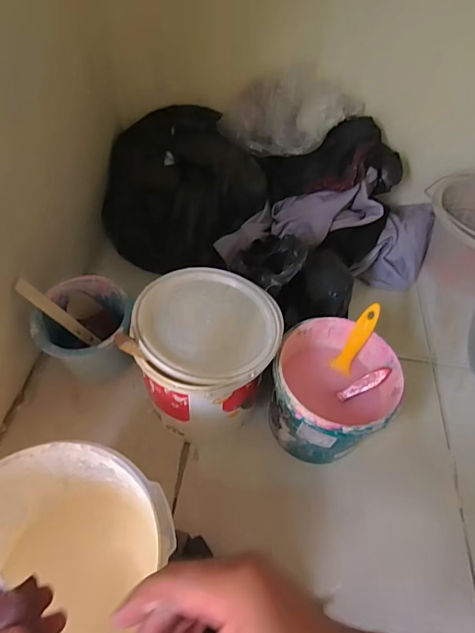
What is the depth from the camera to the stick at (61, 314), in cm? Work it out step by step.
Opposite edges: (16, 282), (96, 345)
Physical span across the view ≈ 15.1 cm
Apparent span = √((96 − 16)² + (345 − 282)²) = 102 px
Focal length ≈ 400 px
Distance = focal length × physical span / apparent span = 400 × 15.1 / 102 = 59.2 cm
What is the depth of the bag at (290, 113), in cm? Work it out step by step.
Opposite edges: (223, 113), (363, 113)
Physical span across the view ≈ 24.7 cm
Apparent span = 363 − 223 = 140 px
Distance = focal length × physical span / apparent span = 400 × 24.7 / 140 = 70.6 cm
